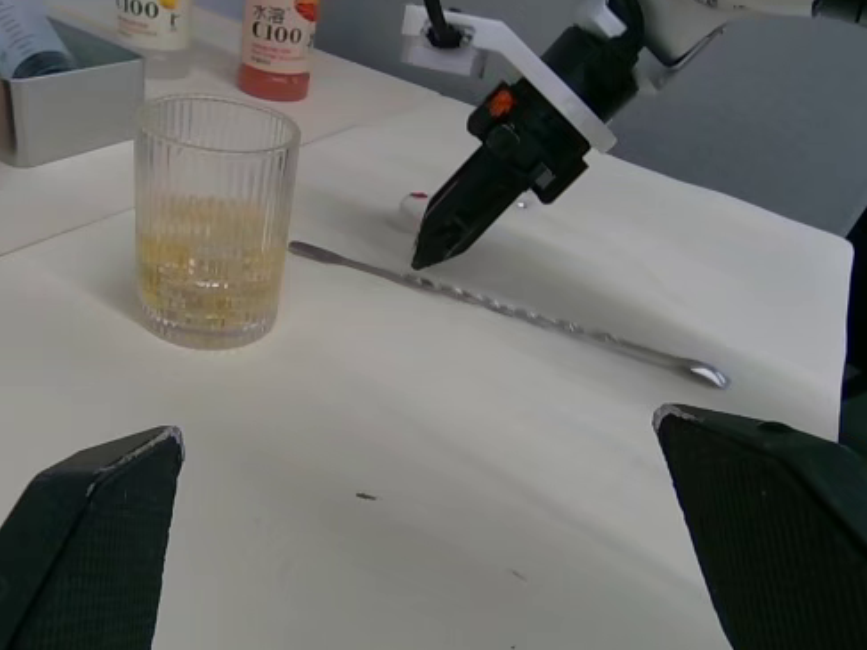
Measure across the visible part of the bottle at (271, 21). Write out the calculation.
Real span ≈ 6.1 cm
Endpoints: (244, 18), (316, 27)
Apparent span = √((316 − 244)² + (27 − 18)²) = 73 px
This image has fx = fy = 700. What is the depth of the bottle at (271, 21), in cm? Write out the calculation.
Depth = focal length × real span ÷ apparent span = 700 × 6.1 ÷ 73 = 58.5 cm
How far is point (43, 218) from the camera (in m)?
0.393
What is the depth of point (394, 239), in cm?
44.2
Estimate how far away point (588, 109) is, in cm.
33.9
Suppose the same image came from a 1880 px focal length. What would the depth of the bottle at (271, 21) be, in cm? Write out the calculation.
Depth = focal length × real span ÷ apparent span = 1880 × 6.1 ÷ 73 = 157.1 cm
